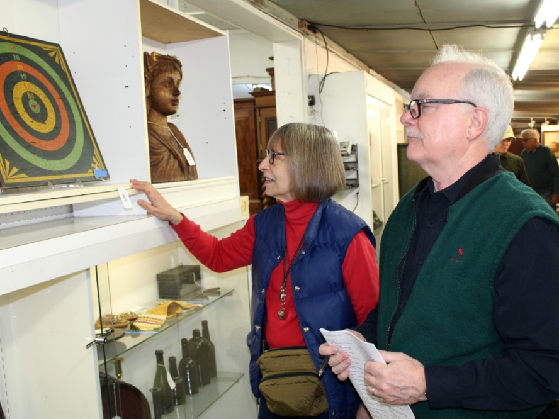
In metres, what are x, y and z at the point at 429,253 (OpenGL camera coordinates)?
(0.36, -0.11, -1.29)

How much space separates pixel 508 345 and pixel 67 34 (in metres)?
1.64

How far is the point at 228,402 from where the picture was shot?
8.37ft

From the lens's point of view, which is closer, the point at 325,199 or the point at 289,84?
the point at 325,199

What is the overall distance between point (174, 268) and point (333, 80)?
2950 millimetres

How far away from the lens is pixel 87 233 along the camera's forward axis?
1.48 meters

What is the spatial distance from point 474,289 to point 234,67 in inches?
287

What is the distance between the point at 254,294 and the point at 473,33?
15.4 feet

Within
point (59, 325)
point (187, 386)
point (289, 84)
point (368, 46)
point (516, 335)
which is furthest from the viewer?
point (368, 46)

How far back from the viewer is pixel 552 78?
8683 millimetres

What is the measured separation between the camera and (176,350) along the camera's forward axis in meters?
2.26

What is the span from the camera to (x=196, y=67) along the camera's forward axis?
2.44 m

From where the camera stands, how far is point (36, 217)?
5.61ft

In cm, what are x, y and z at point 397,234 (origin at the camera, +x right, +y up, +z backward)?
(32, -7, -147)

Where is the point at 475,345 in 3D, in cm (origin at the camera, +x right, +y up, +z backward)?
(43, -30, -119)

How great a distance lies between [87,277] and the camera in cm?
152

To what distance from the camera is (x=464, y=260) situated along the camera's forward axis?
1187mm

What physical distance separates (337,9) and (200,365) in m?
3.18

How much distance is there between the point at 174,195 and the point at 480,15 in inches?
153

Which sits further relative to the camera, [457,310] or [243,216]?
[243,216]

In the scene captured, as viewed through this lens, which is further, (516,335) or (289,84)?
(289,84)

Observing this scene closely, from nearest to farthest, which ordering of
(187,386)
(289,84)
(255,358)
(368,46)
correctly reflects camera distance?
(255,358), (187,386), (289,84), (368,46)

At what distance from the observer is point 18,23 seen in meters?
1.68
